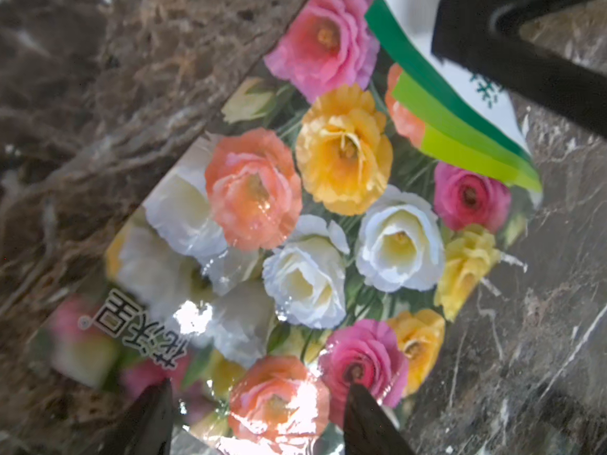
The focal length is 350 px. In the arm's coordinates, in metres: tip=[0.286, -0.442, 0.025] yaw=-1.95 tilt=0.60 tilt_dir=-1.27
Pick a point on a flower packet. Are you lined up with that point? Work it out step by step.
Flower packet: pixel (287, 276)
Spot straight below the gripper: (236, 381)
Offset right in the image ≈ 0.017 m
Offset up in the image ≈ 0.028 m
Image right, in the arm's axes = (cos(yaw), sin(yaw)) = (cos(-1.95), sin(-1.95)) = (-0.370, -0.929)
Image up, in the arm's axes = (-sin(yaw), cos(yaw)) = (0.929, -0.370)
Move = offset right × image right + offset up × image up = 0.017 × (-0.370, -0.929) + 0.028 × (0.929, -0.370) = (0.020, -0.026) m
Goal = tip + move = (0.286, -0.442) + (0.020, -0.026) = (0.306, -0.468) m
Distance to move = √(0.020² + (-0.026)²) = 0.033 m
Lined up (within 0.02 m)? 0.033 ≥ 0.02, so no
